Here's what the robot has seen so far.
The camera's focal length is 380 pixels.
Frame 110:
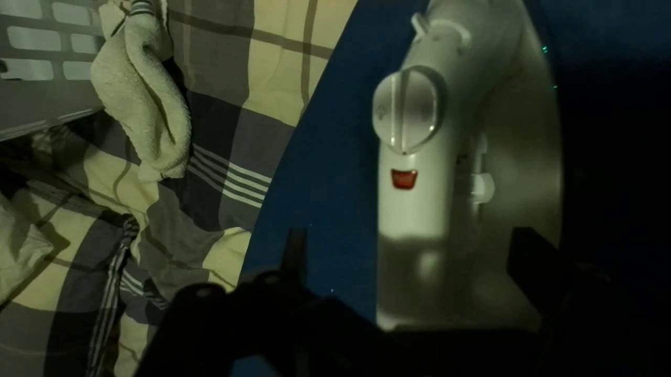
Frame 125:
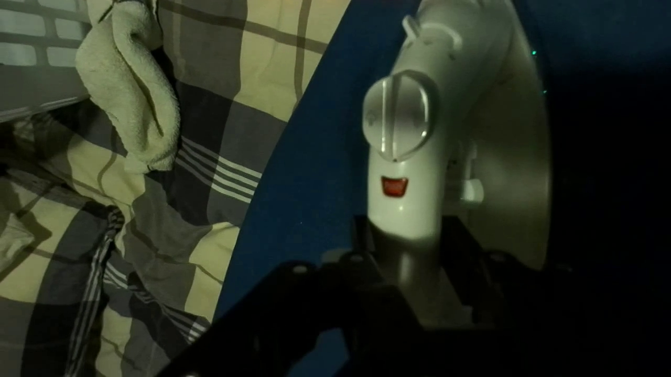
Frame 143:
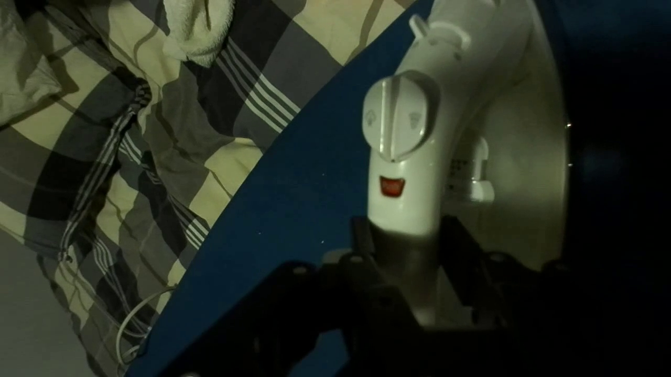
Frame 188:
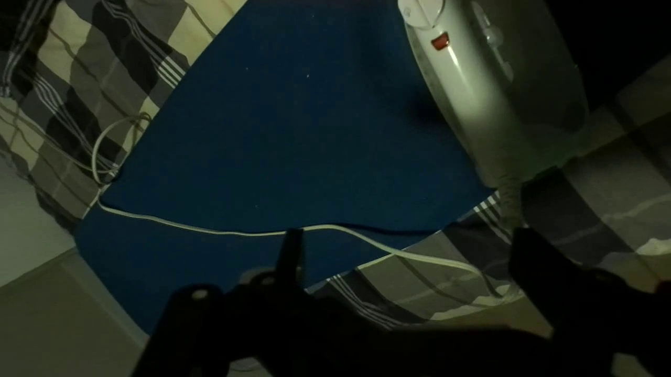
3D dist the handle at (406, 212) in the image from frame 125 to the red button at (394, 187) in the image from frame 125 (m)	0.01
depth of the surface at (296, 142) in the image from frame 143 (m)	0.33
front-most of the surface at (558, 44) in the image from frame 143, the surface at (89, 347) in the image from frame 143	surface at (558, 44) in the image from frame 143
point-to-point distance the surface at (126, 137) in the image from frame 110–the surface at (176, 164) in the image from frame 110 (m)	0.14
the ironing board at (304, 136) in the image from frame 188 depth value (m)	0.47
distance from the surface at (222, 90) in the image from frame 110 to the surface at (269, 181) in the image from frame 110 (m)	0.11
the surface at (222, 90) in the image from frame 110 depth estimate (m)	0.40
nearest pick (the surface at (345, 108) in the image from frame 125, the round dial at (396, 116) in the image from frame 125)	round dial at (396, 116) in the image from frame 125
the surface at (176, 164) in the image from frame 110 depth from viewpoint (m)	0.44
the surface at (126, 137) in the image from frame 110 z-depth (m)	0.52
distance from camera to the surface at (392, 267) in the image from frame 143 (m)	0.15
